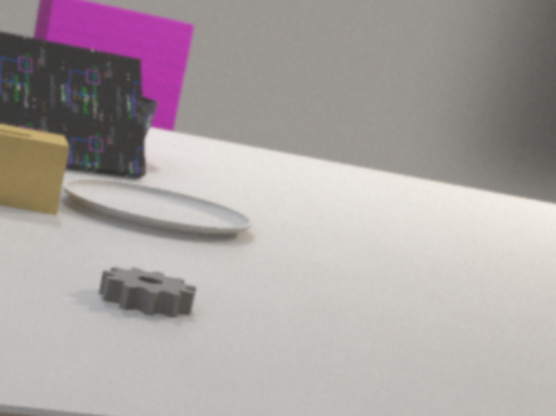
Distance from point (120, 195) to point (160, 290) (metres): 0.313
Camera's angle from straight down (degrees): 82
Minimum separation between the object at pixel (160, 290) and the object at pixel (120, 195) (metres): 0.160
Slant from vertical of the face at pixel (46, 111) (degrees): 30
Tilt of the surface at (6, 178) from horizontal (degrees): 90
